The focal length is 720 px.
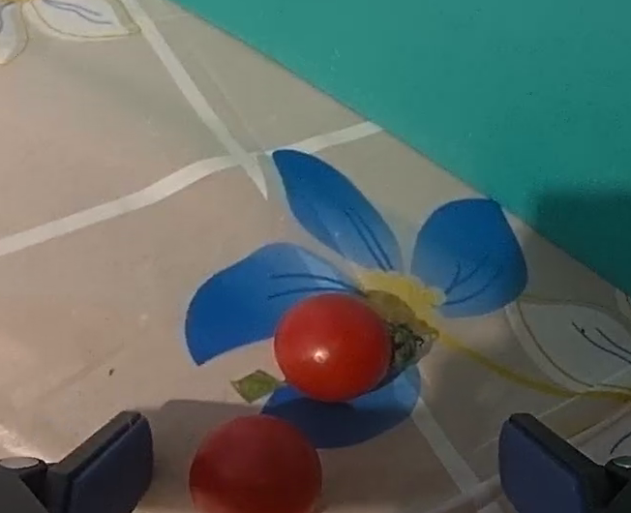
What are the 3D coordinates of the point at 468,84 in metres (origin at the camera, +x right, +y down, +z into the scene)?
(0.045, -0.050, 0.206)

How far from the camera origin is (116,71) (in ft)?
0.798

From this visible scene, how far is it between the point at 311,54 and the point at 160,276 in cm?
9.7

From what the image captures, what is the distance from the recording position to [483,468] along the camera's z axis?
0.560 feet

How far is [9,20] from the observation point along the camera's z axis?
253 millimetres

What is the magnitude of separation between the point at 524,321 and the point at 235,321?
0.081 meters

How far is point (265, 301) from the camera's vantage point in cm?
19.3

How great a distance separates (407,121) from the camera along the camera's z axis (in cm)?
23.1

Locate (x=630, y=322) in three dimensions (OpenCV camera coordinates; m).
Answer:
(0.095, 0.020, 0.205)

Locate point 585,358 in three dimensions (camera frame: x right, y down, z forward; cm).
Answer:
(7.6, 2.9, 19.5)

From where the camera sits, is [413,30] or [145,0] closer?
[413,30]

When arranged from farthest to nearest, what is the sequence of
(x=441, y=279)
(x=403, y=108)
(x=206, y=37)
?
(x=206, y=37)
(x=403, y=108)
(x=441, y=279)

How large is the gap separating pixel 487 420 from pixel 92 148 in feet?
0.467

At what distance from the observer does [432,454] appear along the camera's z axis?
17.2 centimetres

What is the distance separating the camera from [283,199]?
0.707 ft

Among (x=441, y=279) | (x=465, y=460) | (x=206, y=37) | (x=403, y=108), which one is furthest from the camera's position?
(x=206, y=37)

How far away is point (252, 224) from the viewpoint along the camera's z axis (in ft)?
0.684

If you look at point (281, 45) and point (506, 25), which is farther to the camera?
point (281, 45)

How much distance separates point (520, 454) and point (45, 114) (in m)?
0.180

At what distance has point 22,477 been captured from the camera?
99mm

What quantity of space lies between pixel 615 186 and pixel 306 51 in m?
0.113

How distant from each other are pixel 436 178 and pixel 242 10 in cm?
9.3

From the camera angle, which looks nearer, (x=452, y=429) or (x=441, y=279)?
(x=452, y=429)
